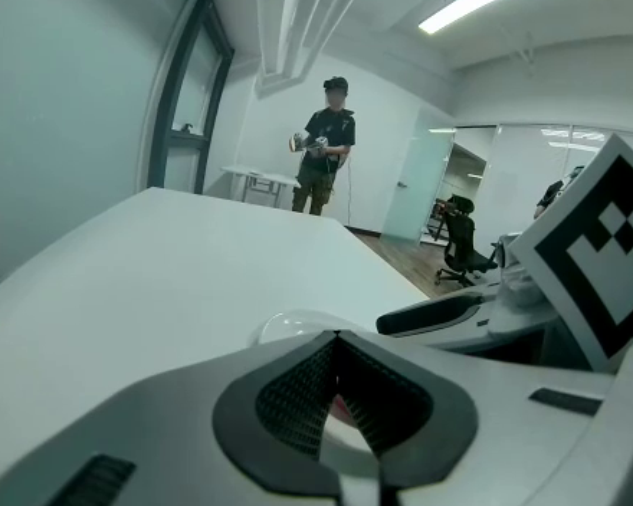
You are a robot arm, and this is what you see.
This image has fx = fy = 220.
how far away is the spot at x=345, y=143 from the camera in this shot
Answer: 1838 mm.
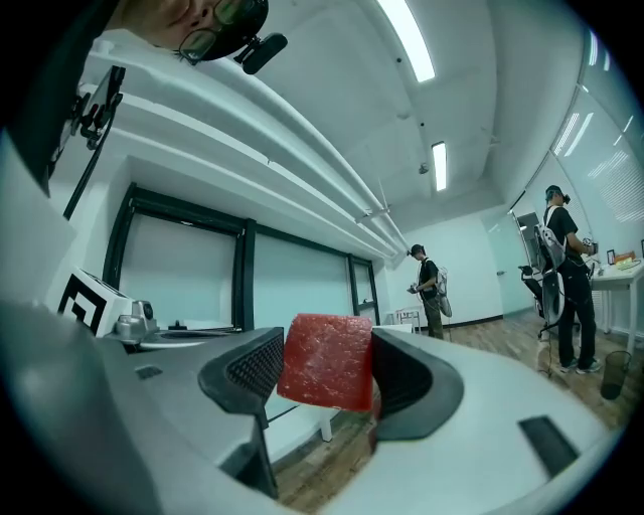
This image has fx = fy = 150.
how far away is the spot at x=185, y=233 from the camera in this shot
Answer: 847 mm.
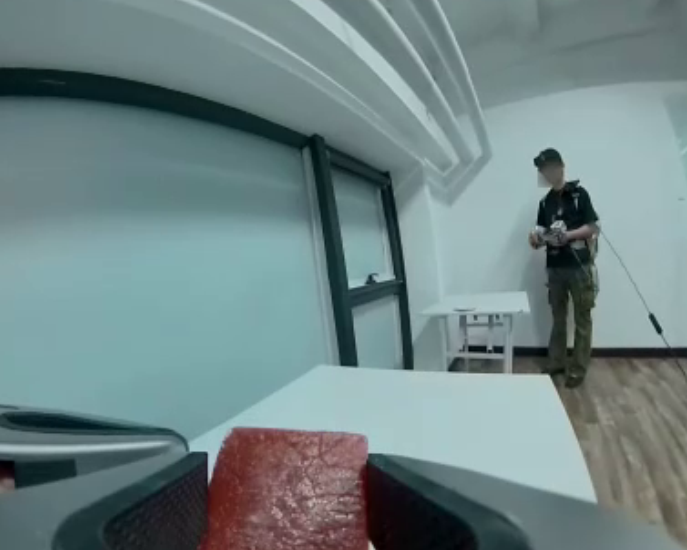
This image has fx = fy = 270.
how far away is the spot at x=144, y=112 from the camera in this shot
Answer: 760 mm.
